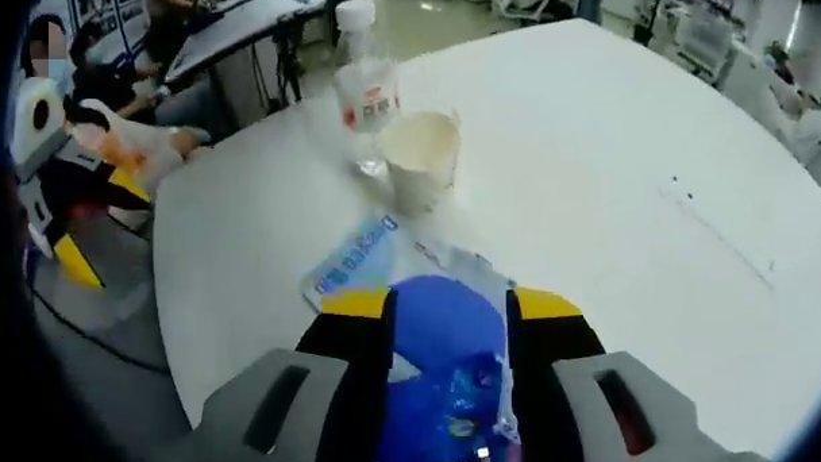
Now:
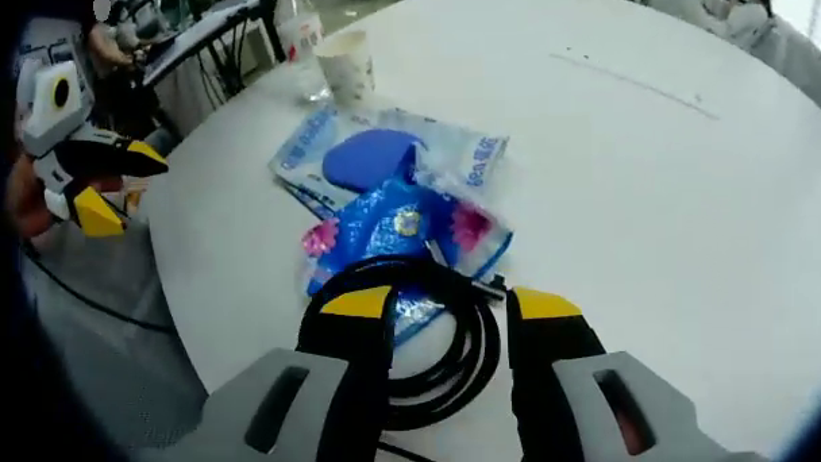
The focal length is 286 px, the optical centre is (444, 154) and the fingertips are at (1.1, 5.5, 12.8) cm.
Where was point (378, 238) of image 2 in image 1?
[429, 436]
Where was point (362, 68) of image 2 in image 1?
[442, 183]
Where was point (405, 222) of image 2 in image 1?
[462, 427]
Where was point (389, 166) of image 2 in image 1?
[457, 349]
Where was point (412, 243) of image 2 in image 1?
[462, 445]
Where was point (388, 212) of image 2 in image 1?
[445, 412]
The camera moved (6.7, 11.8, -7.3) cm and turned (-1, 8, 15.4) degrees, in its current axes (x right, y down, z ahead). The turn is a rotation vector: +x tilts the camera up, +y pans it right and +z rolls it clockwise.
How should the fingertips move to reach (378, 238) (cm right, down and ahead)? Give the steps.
Same point in image 1: (429, 436)
Lens distortion: too large to triangulate
Depth by eye ≈ 19.4 cm
Right of the camera ≈ -4.7 cm
Down from the camera ≈ 6.0 cm
From the fingertips = (right, down, depth) - fingertips = (-4.7, 6.0, 19.4) - (1.1, 5.5, 12.8) = (-5.8, 0.5, 6.6) cm
Is that point where the fingertips would close? no
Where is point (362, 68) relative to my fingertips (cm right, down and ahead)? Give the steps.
Same point in image 1: (442, 183)
Lens distortion: small
With the camera's turn undone = (442, 183) rotated by (1, -8, -15.4) degrees = (409, 183)
Shift in y = 183 - 68 = 115 px
Pixels from centre = 183 - 154 = 29 px
Depth = (focal length * move down - pixels from centre * move ahead) / shift = (286 * 11.8 - 29 * (-7.3)) / 115 = (3374.8 - (-211.7)) / 115 = 3586.5 / 115 = 31.2 cm
Right of the camera ≈ -9.5 cm
Down from the camera ≈ -10.0 cm
From the fingertips = (right, down, depth) - fingertips = (-9.5, -10.0, 31.2) - (1.1, 5.5, 12.8) = (-10.6, -15.5, 18.4) cm
Is that point where the fingertips would close? no
